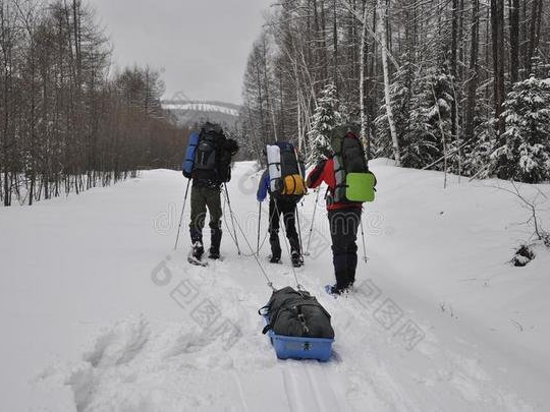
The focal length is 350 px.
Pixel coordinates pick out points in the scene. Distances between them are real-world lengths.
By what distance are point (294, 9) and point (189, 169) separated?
14598 millimetres

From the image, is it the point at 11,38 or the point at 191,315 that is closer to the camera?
the point at 191,315

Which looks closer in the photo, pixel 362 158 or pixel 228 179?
pixel 362 158

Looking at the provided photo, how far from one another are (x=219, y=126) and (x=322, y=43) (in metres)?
17.6

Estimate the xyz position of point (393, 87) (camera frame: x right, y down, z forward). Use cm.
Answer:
(544, -541, 1603)

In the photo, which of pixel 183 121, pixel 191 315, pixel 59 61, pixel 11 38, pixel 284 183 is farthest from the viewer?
pixel 183 121

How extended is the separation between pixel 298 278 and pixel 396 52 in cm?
2590

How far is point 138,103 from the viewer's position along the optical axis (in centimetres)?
3333

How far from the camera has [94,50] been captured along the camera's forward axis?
1985cm

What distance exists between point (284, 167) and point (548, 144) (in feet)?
23.7

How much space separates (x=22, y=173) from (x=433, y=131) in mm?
15585

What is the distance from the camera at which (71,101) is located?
1300cm

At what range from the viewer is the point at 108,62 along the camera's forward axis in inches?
684

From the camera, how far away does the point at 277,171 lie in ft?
18.4

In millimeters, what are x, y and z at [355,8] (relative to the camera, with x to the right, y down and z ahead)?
(3983, -9713, 17232)

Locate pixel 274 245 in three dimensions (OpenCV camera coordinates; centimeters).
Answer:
(-1, 66, 586)

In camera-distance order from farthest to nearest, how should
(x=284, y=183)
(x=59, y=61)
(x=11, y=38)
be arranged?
1. (x=59, y=61)
2. (x=11, y=38)
3. (x=284, y=183)

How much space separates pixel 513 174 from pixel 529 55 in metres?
8.04

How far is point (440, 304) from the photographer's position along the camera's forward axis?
4564 millimetres

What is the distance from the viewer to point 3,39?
9.28 metres

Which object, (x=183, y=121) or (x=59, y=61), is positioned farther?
(x=183, y=121)

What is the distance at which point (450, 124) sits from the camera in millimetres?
15523

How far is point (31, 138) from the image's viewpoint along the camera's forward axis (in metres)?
10.6
